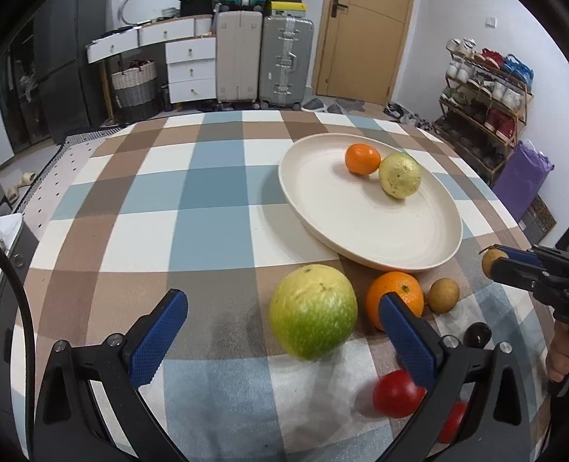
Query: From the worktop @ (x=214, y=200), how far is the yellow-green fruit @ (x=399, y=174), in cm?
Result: approx 20.4 centimetres
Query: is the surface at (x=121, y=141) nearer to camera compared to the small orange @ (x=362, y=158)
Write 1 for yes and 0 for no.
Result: 0
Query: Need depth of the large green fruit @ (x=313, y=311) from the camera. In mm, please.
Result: Somewhere near 113 millimetres.
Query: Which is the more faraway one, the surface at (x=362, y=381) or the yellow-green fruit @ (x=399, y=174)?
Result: My answer is the yellow-green fruit @ (x=399, y=174).
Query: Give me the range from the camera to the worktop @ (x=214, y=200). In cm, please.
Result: About 23.2 centimetres.
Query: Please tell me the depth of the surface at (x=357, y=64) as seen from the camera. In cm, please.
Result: 220.0 centimetres.
